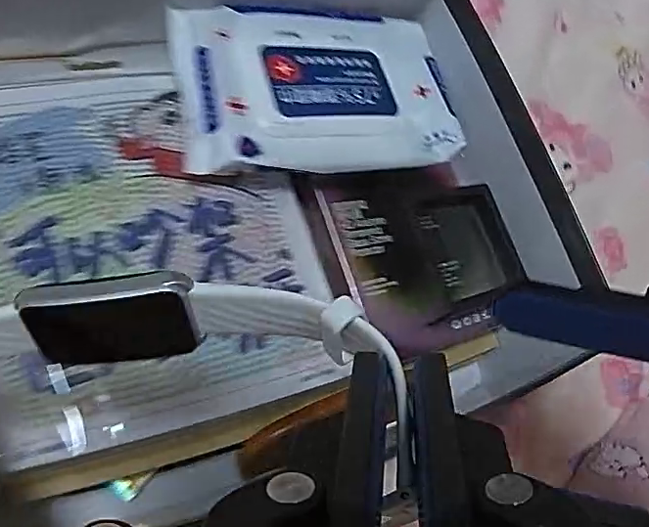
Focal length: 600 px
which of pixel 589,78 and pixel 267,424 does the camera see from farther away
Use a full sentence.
Of pixel 589,78 and pixel 267,424, the one sitting further away is pixel 589,78.
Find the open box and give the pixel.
496,89
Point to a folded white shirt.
I don't see a folded white shirt.
